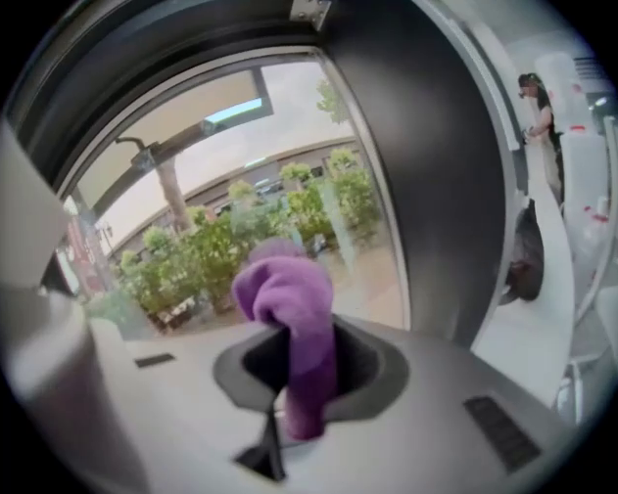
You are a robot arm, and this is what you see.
**Question:** Point to the purple cloth.
**Answer:** (286,295)

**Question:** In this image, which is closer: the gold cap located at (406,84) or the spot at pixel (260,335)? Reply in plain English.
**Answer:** I can't find the gold cap in this picture.

**Question:** Which one is more in the foreground, the spot at pixel (314,329) or the spot at pixel (264,346)? Reply in plain English.
**Answer:** The spot at pixel (264,346), I think.

